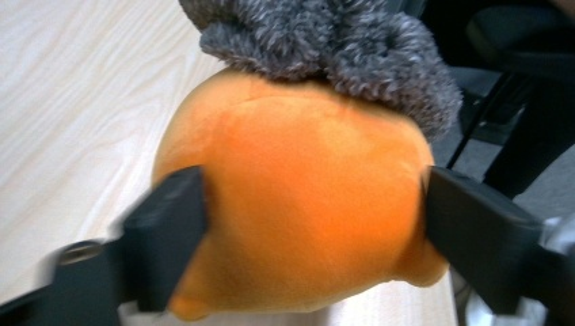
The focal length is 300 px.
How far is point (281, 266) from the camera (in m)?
0.084
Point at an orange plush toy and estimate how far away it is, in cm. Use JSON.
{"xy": [303, 136], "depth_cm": 8.3}
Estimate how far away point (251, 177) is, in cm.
8.2
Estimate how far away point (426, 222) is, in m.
0.090
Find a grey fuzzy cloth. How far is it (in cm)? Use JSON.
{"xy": [290, 40], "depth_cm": 9.8}
